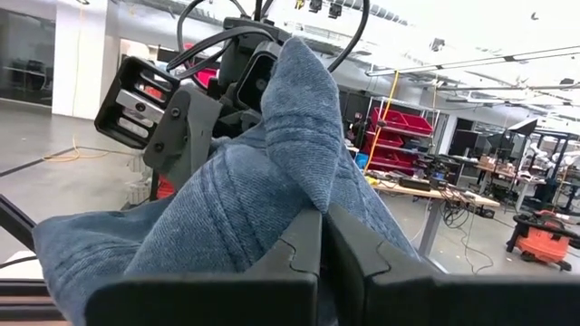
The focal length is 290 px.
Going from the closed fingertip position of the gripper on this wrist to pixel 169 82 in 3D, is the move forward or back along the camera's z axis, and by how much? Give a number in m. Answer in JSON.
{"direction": "forward", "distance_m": 0.092}

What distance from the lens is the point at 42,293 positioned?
46.3cm

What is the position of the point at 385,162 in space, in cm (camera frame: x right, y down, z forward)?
(152.3, -3.5, 473.4)

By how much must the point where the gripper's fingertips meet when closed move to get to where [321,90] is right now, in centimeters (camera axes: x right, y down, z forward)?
(0.2, -4.9, 1.2)

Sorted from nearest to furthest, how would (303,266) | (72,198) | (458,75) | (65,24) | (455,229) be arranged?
(303,266), (72,198), (455,229), (65,24), (458,75)

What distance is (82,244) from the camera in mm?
130

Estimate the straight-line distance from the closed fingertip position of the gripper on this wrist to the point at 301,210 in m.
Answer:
0.010

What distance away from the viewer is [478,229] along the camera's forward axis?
4.263 meters

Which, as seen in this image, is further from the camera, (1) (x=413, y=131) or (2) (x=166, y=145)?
(1) (x=413, y=131)

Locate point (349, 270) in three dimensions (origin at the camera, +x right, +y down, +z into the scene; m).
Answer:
(0.014, 0.026, 0.071)

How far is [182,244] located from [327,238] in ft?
0.164

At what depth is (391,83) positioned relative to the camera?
222.91 inches

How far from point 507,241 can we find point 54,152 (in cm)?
611.4

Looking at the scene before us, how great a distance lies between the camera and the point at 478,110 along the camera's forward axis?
5.713 m

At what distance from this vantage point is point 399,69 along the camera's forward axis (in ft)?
17.369

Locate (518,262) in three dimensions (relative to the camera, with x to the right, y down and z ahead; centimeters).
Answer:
(264.4, 113.4, 337.2)

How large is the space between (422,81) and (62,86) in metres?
6.446

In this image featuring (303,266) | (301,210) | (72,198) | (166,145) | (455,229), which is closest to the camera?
(303,266)

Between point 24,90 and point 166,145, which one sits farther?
point 24,90

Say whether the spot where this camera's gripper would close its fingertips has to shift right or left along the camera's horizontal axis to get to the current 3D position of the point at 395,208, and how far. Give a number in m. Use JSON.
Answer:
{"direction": "right", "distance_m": 1.498}

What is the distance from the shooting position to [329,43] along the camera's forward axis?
5.299 meters

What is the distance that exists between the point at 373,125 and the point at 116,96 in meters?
4.927

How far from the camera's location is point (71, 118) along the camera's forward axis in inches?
204.79

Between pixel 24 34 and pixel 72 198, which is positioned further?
pixel 24 34

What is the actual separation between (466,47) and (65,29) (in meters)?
6.540

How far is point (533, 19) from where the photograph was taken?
368.4cm

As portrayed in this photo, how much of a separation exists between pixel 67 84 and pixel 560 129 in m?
8.569
